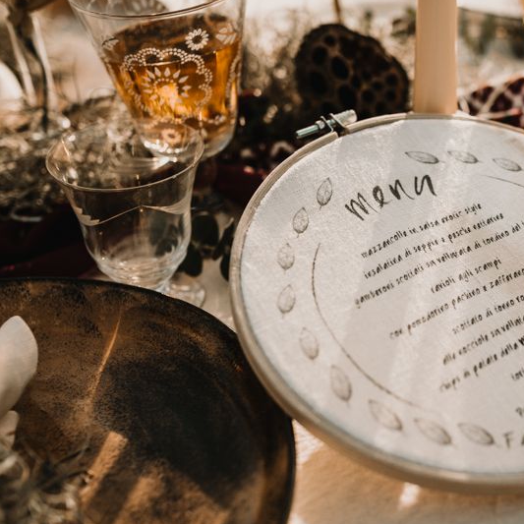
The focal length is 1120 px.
**For this image, determine the depth of the embroidery hoop. Give it in centimeters.**
The camera is 45.1cm from the embroidery hoop.

**For this image, determine the depth of the empty stemmed glass at pixel (133, 199). Give it in centimeters.**
The camera is 54.8cm from the empty stemmed glass at pixel (133, 199).

**For this image, determine the depth of the handwritten menu on linen. Give it in centimeters.**
The camera is 50.3cm from the handwritten menu on linen.

